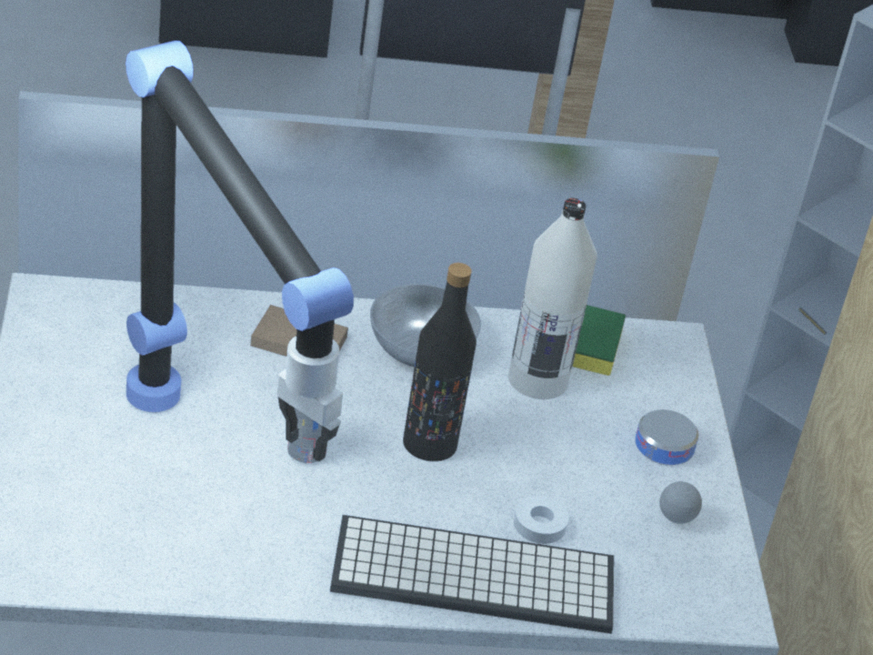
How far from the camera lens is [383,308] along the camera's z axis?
2912mm

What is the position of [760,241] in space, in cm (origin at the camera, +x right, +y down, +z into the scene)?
(77.4, -20.5, 480.2)

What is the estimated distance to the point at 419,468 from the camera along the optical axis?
8.920 feet

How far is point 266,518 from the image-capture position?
2.61 metres

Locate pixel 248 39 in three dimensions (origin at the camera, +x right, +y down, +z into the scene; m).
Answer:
(-0.480, -0.735, 5.139)

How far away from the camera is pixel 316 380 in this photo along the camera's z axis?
2327mm

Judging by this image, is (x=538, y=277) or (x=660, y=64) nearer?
(x=538, y=277)

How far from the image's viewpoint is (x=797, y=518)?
126.15 inches

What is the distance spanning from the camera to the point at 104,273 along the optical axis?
3.15 metres

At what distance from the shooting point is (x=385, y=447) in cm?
274.2

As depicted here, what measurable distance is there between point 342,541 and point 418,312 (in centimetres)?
48.4

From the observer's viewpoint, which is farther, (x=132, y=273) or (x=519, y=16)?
(x=519, y=16)

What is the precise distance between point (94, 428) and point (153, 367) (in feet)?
0.38

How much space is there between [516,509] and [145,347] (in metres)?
0.53

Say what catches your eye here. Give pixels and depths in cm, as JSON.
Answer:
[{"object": "can", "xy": [667, 437], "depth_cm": 278.1}, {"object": "bottle", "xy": [553, 306], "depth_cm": 275.6}]

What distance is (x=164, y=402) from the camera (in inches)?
107.29

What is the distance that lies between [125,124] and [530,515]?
2.848ft

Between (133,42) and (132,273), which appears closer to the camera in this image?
(132,273)
